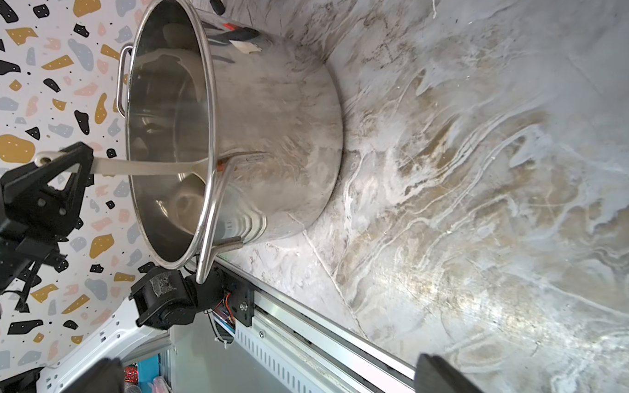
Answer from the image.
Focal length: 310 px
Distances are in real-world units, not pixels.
From point (341, 92) to point (357, 255) it is seven inches.
From point (457, 273) to point (137, 268) it is twenty-nine inches.
From point (239, 194) to point (414, 305) it is eight inches.
Weighing point (357, 255) against point (457, 273) for camera distance, the nearer is point (457, 273).
